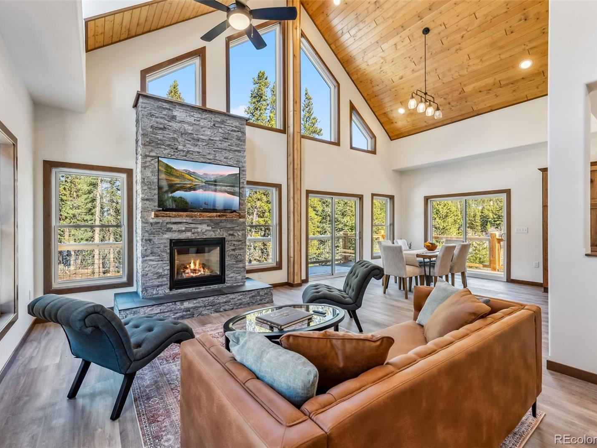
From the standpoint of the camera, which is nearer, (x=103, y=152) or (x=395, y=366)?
(x=395, y=366)

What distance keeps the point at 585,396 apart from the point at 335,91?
6756 millimetres

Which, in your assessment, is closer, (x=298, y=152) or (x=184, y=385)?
(x=184, y=385)

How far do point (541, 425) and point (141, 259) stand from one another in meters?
4.38

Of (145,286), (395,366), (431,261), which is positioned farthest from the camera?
(431,261)

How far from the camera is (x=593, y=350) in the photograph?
8.54 ft

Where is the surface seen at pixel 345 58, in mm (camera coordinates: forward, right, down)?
(7148, 1086, -3852)

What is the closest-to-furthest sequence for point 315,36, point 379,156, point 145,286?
point 145,286 → point 315,36 → point 379,156

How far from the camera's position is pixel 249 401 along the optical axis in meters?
1.00

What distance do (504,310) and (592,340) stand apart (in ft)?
4.43

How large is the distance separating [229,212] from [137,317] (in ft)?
8.15

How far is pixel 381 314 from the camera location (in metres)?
4.39

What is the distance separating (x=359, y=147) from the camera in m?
7.87

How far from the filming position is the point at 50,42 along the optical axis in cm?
263

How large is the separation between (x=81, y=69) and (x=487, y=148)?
23.4 feet

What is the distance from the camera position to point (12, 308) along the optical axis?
2979 millimetres

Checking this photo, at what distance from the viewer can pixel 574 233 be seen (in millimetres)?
2703

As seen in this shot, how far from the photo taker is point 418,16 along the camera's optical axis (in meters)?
5.60

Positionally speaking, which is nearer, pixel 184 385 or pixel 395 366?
pixel 395 366

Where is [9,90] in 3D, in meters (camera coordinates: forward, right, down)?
(2.80, -2.75, -1.26)

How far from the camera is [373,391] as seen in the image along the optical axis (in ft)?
3.42

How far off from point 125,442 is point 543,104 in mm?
7735

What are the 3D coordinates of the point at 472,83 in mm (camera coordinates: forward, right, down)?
(6246, 3470, -2800)
